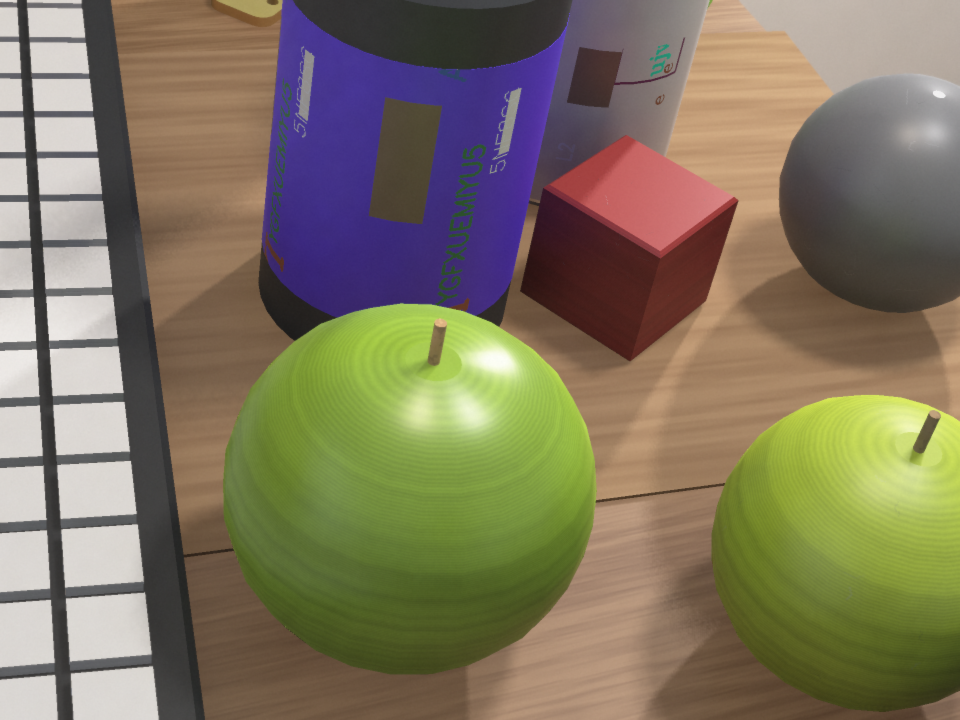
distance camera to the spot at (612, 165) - 451 mm
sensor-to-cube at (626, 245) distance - 431 mm
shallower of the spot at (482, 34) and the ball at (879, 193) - the spot at (482, 34)
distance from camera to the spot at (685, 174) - 453 mm
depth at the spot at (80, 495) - 365 mm
